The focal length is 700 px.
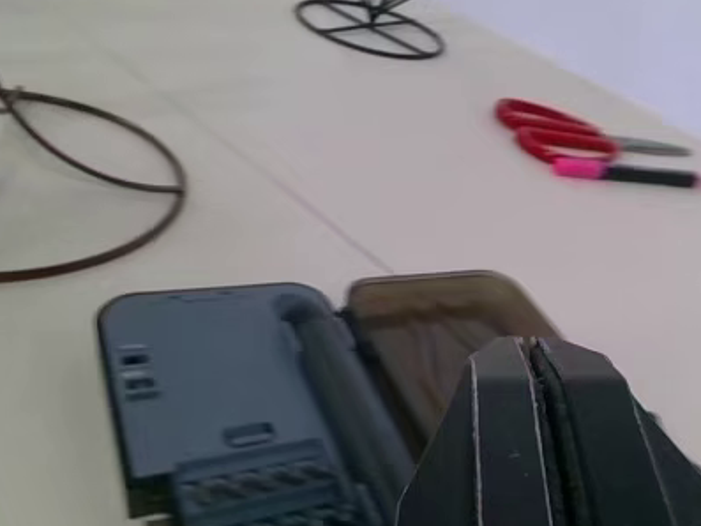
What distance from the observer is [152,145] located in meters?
0.379

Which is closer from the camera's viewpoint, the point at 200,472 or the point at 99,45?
the point at 200,472

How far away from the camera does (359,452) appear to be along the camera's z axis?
0.195 meters

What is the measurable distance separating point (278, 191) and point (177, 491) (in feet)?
0.697

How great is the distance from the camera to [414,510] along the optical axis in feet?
0.207

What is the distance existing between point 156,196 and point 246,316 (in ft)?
0.407

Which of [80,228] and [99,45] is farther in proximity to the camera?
[99,45]

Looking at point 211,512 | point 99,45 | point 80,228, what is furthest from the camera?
point 99,45

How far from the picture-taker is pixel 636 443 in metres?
0.065

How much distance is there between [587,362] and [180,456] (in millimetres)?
138

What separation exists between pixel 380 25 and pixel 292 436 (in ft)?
1.769

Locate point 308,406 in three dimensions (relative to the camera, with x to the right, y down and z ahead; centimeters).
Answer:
(-1.2, 4.4, 21.1)

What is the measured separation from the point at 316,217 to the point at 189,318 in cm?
13.4

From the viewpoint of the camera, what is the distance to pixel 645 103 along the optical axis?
62.3 cm

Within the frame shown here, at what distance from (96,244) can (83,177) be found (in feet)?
0.184

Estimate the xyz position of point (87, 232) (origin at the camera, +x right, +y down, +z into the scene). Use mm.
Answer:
(-107, -12, 302)

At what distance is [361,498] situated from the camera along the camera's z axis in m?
0.185

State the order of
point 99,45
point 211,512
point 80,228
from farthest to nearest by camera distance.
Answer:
point 99,45
point 80,228
point 211,512

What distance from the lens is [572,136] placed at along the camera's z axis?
1.659 feet

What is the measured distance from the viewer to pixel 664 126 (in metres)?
0.602

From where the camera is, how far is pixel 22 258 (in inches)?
10.97

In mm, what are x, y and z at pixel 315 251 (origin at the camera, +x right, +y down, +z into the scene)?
(-15, -5, 328)

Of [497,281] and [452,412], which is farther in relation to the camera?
[497,281]
